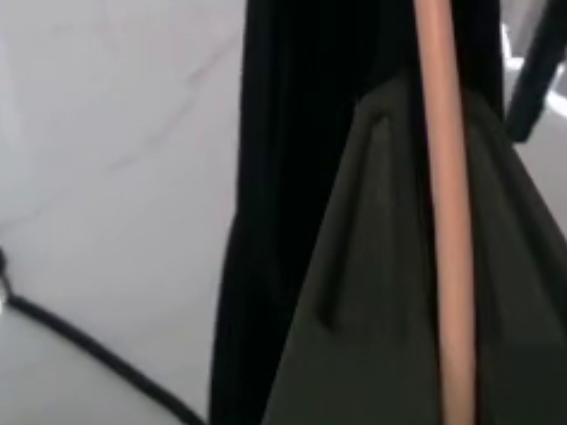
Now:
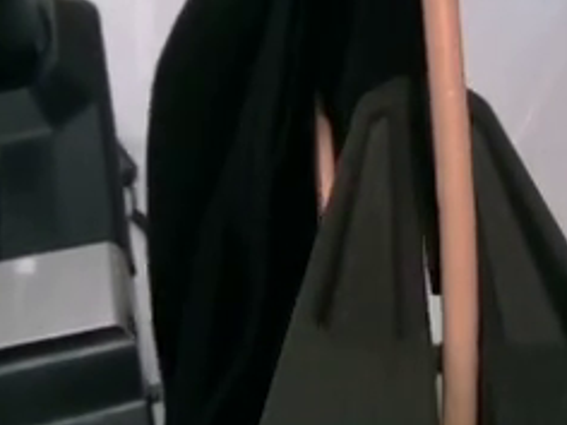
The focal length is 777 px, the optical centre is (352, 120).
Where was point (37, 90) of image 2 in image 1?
out of view
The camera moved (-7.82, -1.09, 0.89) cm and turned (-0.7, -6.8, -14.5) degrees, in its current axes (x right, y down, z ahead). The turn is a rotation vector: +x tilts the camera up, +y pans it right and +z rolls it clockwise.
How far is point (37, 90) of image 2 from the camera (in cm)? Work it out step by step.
In image 1: out of view, so can't triangulate
Estimated depth ≈ 45.8 cm
